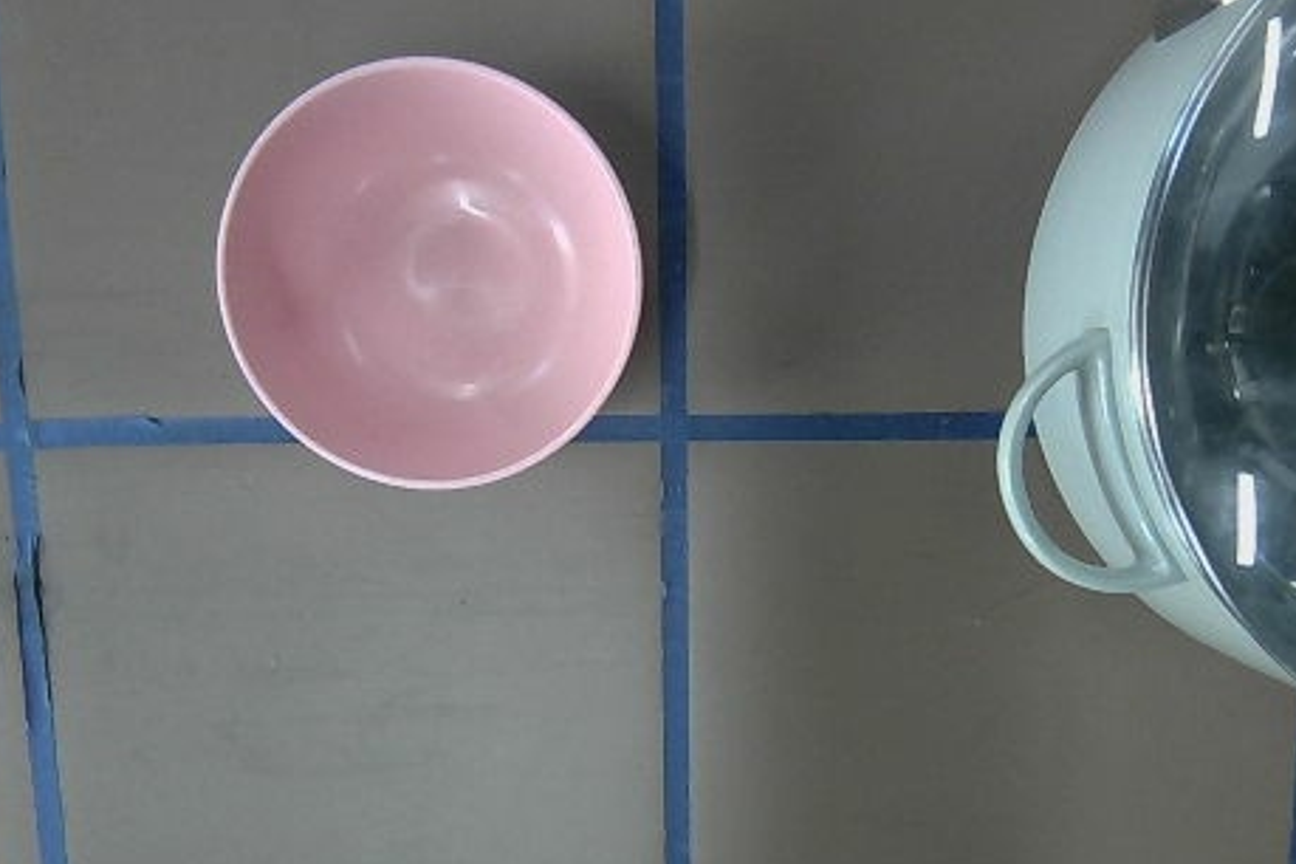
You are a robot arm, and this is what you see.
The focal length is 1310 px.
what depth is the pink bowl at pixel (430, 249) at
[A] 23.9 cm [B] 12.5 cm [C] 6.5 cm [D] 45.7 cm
[D]
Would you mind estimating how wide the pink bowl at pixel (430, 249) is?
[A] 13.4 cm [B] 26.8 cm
[A]
